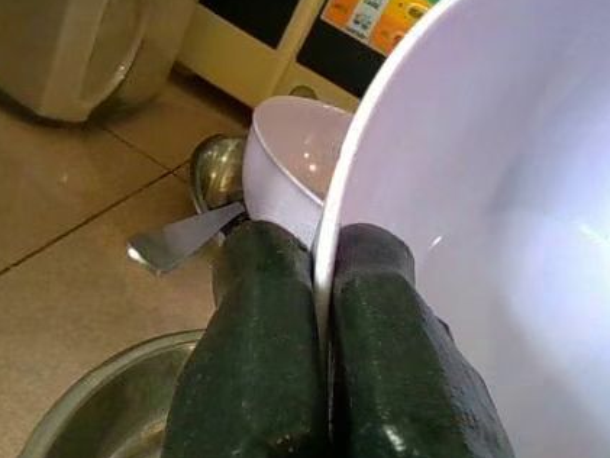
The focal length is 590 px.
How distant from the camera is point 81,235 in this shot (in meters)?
0.256

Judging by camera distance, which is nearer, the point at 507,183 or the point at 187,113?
the point at 507,183

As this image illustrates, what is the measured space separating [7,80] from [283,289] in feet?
0.890

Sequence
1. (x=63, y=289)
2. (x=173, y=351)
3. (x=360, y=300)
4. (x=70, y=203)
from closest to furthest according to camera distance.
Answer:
(x=360, y=300) → (x=173, y=351) → (x=63, y=289) → (x=70, y=203)

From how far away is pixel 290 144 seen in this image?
0.315 meters

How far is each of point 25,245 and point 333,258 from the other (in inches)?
7.61

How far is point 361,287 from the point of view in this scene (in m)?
0.074

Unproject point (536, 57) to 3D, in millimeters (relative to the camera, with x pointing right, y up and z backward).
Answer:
(48, 36, -124)

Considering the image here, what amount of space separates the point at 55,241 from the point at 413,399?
0.222 meters

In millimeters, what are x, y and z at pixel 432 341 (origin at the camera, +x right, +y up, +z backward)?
(14, -13, -66)

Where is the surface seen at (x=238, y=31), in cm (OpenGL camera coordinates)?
(-4.5, 13.2, -38.5)

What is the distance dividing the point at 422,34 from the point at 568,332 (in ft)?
0.308

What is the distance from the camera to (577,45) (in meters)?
0.125

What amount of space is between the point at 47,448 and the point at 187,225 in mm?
106

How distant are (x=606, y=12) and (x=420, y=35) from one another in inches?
2.08

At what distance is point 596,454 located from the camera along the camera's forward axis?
0.142 meters

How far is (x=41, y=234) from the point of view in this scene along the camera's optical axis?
0.799 feet

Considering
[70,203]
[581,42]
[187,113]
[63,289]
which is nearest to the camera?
[581,42]

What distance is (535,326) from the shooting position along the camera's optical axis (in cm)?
14.8

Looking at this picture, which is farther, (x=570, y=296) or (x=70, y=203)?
(x=70, y=203)

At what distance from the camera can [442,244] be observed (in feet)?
0.462

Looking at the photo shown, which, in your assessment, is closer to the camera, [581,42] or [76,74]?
[581,42]

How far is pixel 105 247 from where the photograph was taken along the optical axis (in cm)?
25.7
